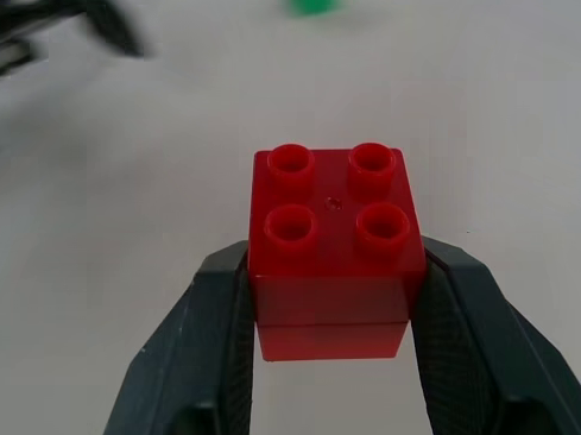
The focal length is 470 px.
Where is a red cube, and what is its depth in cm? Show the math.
Pixel: (336, 250)
Endpoints: (248, 253), (423, 250)
Apparent size = √((423 - 248)² + (253 - 250)²) = 175 px
Physical size ≈ 3.1 cm
Distance = focal length · physical size / apparent size = 470 · 3.1 / 175 = 8.3 cm
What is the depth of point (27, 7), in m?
0.235
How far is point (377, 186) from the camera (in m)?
0.089
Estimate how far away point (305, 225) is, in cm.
8.4
